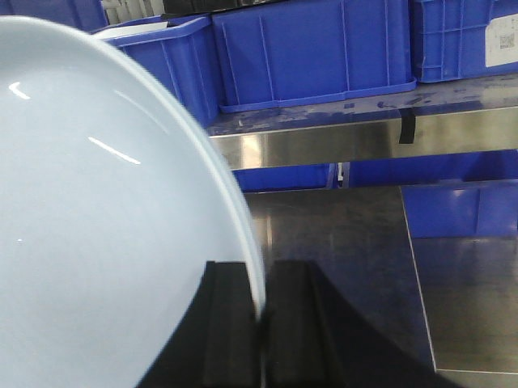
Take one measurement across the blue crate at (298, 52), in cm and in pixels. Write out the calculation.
True size ≈ 32.7 cm
Opposite edges: (220, 60), (409, 41)
Apparent size = √((409 − 220)² + (60 − 41)²) = 190 px
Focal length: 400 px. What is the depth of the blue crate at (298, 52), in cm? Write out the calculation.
Depth = focal length × true size ÷ apparent size = 400 × 32.7 ÷ 190 = 68.8 cm
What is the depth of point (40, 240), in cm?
15.2
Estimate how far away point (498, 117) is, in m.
0.519
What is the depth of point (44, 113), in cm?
14.6
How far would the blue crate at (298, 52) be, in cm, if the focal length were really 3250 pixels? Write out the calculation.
Depth = focal length × true size ÷ apparent size = 3250 × 32.7 ÷ 190 = 559.3 cm
